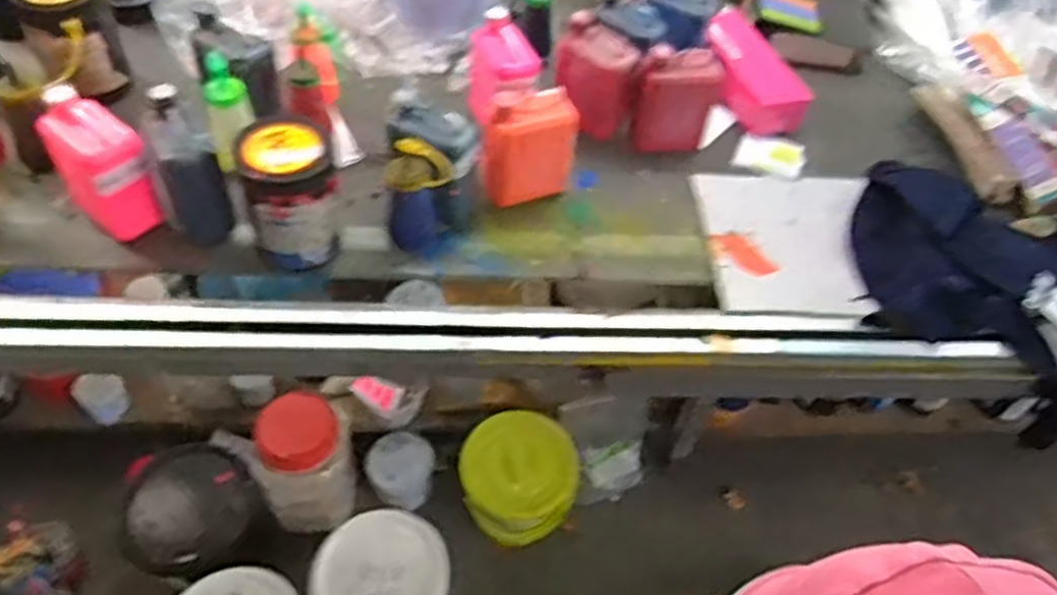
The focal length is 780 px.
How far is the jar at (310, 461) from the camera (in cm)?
144.6
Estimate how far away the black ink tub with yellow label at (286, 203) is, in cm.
93.0
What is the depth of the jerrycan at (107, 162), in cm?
92.6
